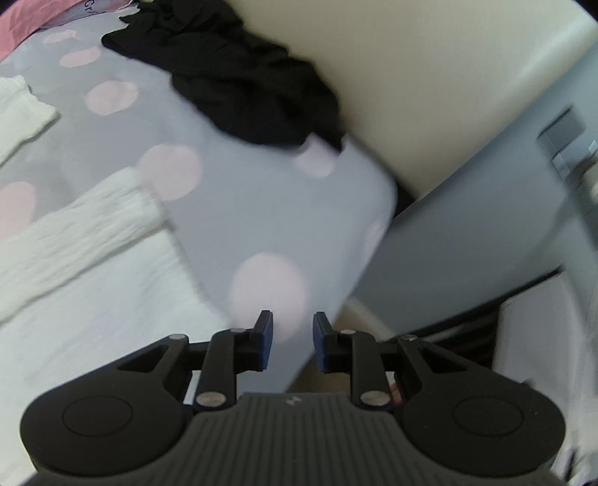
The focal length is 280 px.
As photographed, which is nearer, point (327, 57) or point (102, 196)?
point (102, 196)

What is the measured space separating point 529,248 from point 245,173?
49.4 cm

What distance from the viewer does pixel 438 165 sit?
1.116ft

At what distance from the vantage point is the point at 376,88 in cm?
31.5

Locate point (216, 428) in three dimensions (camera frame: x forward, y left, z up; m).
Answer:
(0.047, 0.016, -0.035)

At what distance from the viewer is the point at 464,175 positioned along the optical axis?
391mm

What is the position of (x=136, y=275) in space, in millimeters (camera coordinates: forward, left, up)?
(178, 113, -15)

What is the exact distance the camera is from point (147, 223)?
0.652ft

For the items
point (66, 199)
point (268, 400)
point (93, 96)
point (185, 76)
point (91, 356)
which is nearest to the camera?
point (268, 400)

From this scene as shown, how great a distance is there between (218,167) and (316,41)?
24.2cm

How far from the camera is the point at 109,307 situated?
15.6 cm

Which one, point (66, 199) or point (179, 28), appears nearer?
point (66, 199)

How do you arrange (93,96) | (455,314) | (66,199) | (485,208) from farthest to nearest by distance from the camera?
(455,314), (485,208), (93,96), (66,199)

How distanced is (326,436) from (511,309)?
0.56 meters

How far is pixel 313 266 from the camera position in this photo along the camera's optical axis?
254 mm

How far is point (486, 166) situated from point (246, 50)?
1.327 ft

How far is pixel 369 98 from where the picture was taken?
0.33 meters

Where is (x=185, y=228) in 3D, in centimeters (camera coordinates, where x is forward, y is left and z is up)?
(21.3, 8.7, 2.1)

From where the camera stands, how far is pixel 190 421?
50mm

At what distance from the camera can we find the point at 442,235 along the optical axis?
0.49 m

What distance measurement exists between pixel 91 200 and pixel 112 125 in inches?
3.89

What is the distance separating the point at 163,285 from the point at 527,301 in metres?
0.57

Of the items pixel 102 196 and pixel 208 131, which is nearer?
pixel 102 196
